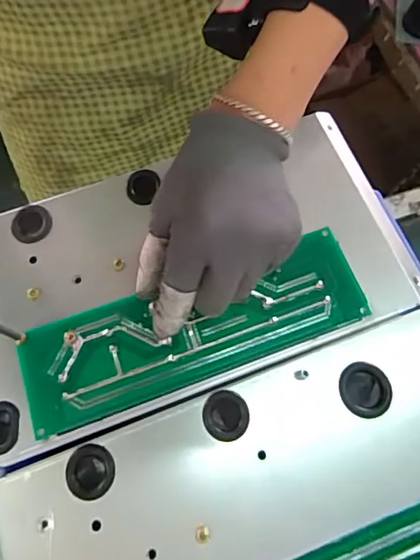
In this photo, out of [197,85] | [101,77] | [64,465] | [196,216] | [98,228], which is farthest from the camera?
[98,228]

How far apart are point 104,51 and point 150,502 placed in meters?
0.324

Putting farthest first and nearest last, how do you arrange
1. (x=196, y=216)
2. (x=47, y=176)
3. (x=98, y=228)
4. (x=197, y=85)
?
(x=98, y=228)
(x=47, y=176)
(x=197, y=85)
(x=196, y=216)

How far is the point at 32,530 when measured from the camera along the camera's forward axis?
11.37 inches

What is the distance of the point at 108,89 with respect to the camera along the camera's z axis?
431 millimetres

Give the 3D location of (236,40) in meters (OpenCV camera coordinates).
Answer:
(0.018, -0.162, 0.315)

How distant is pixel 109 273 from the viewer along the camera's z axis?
58.3 centimetres

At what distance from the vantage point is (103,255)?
581mm

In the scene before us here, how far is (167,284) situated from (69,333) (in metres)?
0.080

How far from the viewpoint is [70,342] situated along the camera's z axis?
1.000 feet

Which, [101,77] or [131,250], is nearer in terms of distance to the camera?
[101,77]

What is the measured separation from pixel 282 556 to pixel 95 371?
0.439 feet

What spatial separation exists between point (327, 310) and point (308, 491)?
0.097 metres

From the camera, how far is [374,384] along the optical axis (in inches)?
12.40

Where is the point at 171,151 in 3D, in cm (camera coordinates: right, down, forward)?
(-4.6, -14.9, 55.3)

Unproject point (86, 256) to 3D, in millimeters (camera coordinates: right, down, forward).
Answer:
(-145, -31, 576)

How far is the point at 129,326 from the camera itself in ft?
1.017

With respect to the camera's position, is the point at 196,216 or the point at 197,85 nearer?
the point at 196,216

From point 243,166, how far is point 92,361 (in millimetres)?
144

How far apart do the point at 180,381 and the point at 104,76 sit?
0.263 meters

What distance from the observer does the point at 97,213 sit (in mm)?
584

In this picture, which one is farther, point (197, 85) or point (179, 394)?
point (197, 85)

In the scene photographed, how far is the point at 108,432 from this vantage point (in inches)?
11.83
